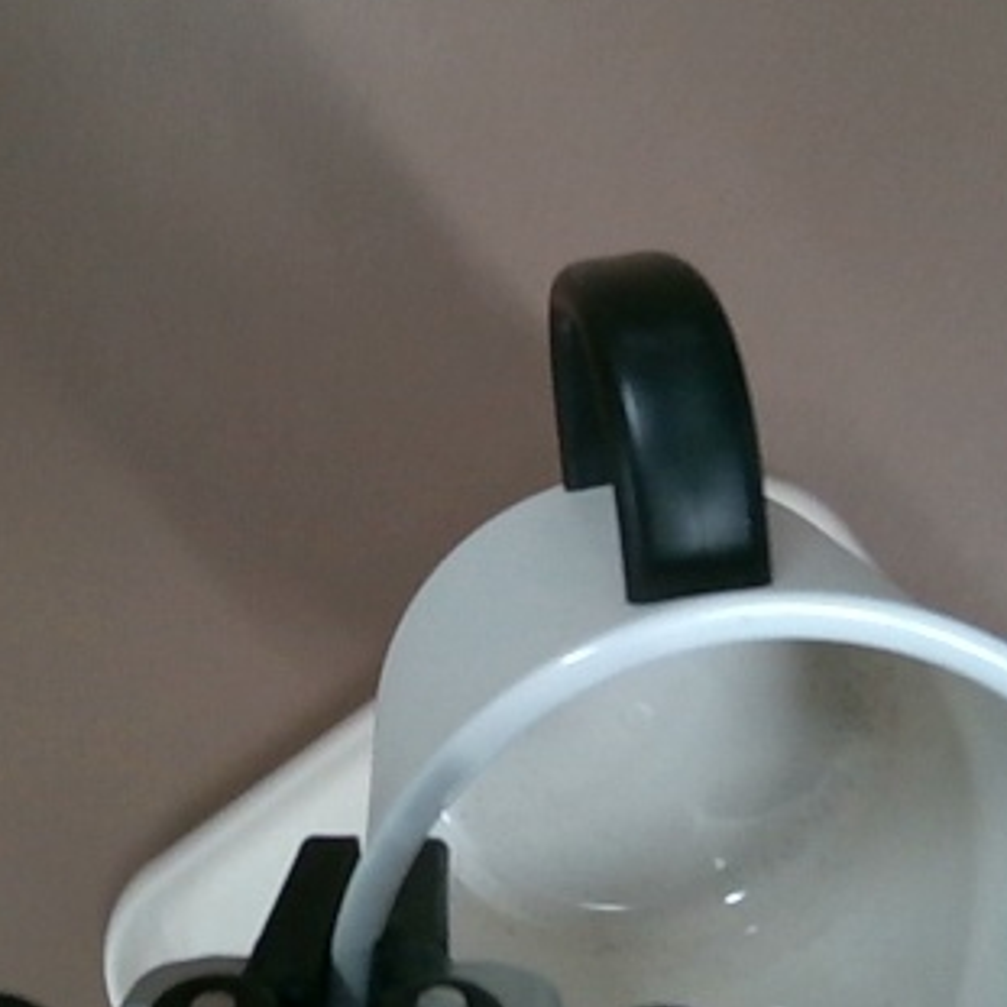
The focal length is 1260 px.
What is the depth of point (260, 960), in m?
0.131
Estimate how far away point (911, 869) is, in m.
0.182
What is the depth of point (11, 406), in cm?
31.7
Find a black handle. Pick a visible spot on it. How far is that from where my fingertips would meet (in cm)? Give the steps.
Where the fingertips would meet: pixel (365, 957), depth ≈ 16.4 cm
Black handle: pixel (658, 416), depth ≈ 12.4 cm
Ahead = object depth - fingertip depth = 12.4 - 16.4 = -4.0 cm
Right of the fingertips ≈ 3.1 cm
Down from the fingertips ≈ -6.9 cm
Total distance = √(ahead² + right² + down²) = √((-4.0)² + 3.1² + (-6.9)²) = 8.6 cm
